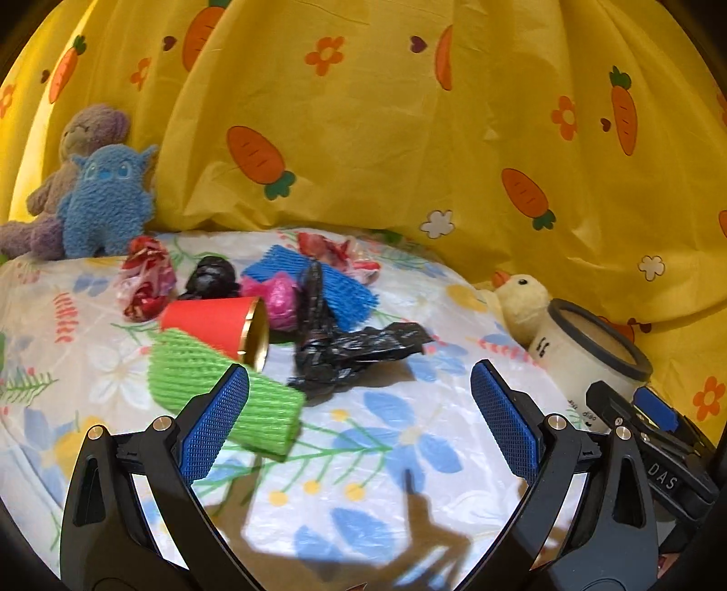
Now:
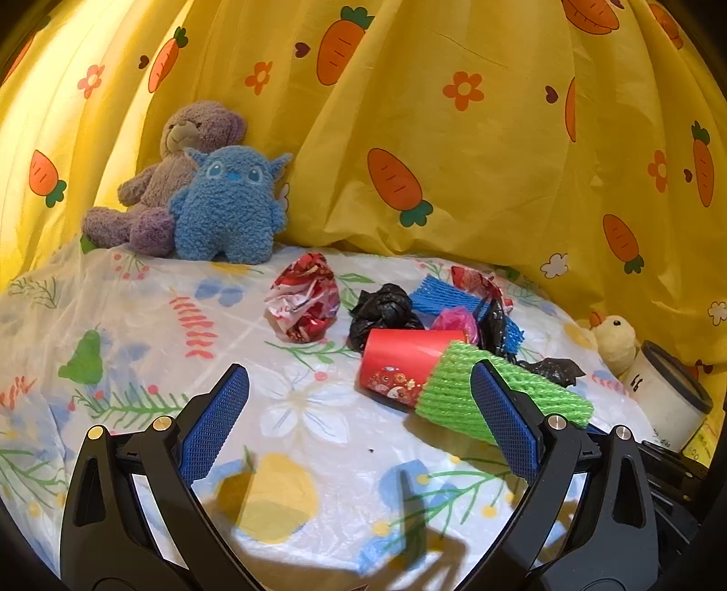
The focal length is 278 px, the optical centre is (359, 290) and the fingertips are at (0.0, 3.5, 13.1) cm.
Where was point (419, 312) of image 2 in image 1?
[255, 282]
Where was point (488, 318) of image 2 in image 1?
[304, 281]
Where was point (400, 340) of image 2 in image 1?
[195, 310]
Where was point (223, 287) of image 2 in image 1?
[94, 279]
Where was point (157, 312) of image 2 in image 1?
[43, 309]
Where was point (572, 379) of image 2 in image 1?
[418, 346]
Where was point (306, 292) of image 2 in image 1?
[140, 274]
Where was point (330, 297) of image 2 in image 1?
[164, 276]
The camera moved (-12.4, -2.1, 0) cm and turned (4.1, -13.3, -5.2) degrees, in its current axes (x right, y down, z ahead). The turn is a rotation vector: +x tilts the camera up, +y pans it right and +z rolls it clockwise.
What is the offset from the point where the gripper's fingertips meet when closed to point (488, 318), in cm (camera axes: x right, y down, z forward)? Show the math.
Match in image 1: (304, 281)
Lens distortion: too large to triangulate
Estimated depth ≈ 26.7 cm
Right of the camera ≈ 13.5 cm
Down from the camera ≈ 2.9 cm
Offset = (right, down, depth) − fingertips = (13.5, 2.9, 26.7) − (0.0, 3.5, 13.1) = (13.5, -0.6, 13.6) cm
Would the fingertips close on that exact spot? no
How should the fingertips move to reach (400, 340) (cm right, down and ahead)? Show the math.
Match in image 1: (195, 310)
Lens distortion: too large to triangulate
Estimated depth ≈ 22.0 cm
Right of the camera = (x − centre x) × depth / focal length = (400 − 359) × 22.0 / 278 = 3.2 cm
Down from the camera = (y − centre y) × depth / focal length = (340 − 290) × 22.0 / 278 = 4.0 cm
Offset = (right, down, depth) − fingertips = (3.2, 4.0, 22.0) − (0.0, 3.5, 13.1) = (3.2, 0.5, 8.9) cm
Would the fingertips close on that exact spot? no
